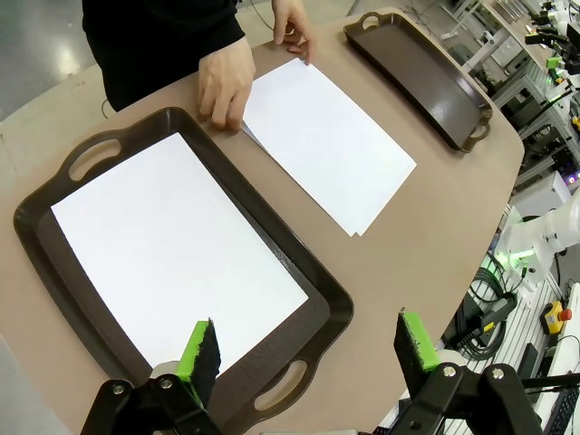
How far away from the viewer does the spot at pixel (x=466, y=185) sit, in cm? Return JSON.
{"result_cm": 63.5}
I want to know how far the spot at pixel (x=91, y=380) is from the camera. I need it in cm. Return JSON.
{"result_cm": 30.8}
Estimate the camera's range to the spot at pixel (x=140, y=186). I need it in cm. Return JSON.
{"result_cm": 39.9}
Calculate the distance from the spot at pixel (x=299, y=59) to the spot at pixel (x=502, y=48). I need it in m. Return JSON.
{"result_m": 4.005}
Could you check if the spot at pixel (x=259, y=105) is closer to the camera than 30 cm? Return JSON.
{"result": false}
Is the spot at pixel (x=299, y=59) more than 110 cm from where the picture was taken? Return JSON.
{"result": false}
